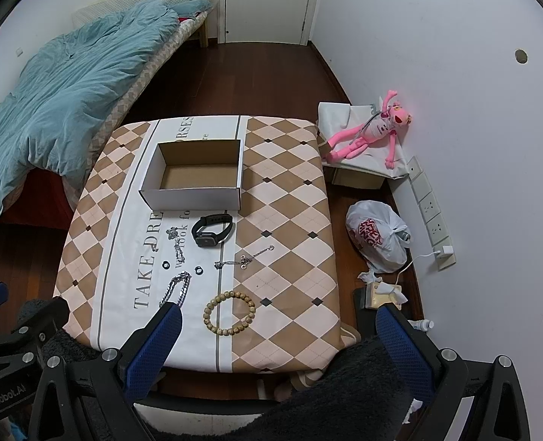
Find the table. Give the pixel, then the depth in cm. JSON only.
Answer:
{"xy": [292, 222], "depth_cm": 42.4}

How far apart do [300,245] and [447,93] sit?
71.3 cm

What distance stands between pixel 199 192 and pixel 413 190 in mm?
794

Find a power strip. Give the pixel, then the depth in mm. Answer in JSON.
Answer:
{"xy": [432, 211], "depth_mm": 685}

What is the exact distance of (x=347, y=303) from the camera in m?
0.787

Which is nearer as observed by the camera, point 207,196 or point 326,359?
point 326,359

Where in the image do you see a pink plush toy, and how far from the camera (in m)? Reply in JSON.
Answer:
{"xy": [371, 134], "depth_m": 0.863}

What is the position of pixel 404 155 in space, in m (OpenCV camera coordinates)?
(0.543, -0.278, 0.822)

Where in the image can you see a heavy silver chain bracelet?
(176, 288)

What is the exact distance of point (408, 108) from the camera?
0.741 m

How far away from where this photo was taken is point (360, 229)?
0.770m

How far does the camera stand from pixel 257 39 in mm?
1890

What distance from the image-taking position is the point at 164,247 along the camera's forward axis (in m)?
0.381

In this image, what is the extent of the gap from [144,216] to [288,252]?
0.284 meters

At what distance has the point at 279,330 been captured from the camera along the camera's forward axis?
332 millimetres

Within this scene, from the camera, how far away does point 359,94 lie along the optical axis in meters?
1.149

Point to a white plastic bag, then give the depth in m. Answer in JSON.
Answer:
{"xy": [379, 234], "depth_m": 0.722}

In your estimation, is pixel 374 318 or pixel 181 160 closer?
pixel 181 160

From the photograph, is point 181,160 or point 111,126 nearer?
point 181,160

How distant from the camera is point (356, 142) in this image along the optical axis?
897 millimetres

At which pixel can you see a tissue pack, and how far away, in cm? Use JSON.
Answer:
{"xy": [380, 298], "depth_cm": 71.1}

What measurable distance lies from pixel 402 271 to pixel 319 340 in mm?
660

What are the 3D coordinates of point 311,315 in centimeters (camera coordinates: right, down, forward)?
(6.3, 15.0, 34.6)
